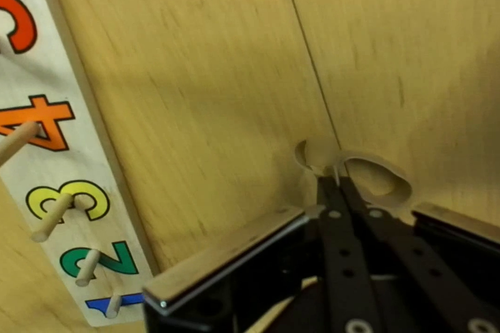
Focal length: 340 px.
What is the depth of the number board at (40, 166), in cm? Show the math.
Real size: about 5.9 cm
Endpoints: (2, 180), (109, 141)
Apparent size = sqrt((109 - 2)^2 + (180 - 141)^2) = 114 px
Depth = focal length * real size / apparent size = 340 * 5.9 / 114 = 17.6 cm
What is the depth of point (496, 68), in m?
0.179
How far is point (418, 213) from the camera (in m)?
0.128
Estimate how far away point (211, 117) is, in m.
0.177
